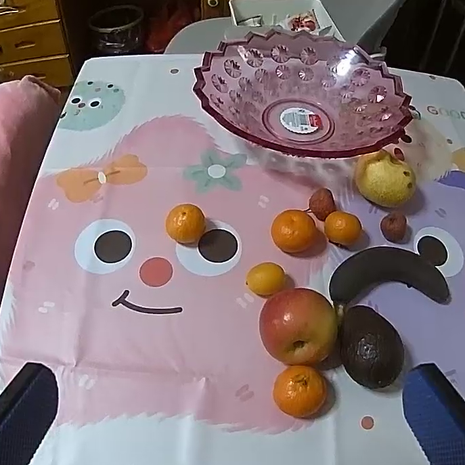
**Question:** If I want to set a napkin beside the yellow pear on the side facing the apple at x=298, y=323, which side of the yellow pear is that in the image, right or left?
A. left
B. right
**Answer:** A

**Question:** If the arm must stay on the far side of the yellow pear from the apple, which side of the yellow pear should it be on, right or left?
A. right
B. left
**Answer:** A

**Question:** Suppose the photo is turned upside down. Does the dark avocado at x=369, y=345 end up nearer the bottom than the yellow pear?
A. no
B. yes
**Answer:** A

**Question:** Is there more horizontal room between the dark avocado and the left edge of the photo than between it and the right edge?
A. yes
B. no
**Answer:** A

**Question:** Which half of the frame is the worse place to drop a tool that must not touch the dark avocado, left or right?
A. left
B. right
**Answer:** B

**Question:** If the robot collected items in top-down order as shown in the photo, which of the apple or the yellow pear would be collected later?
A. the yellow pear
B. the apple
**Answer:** B

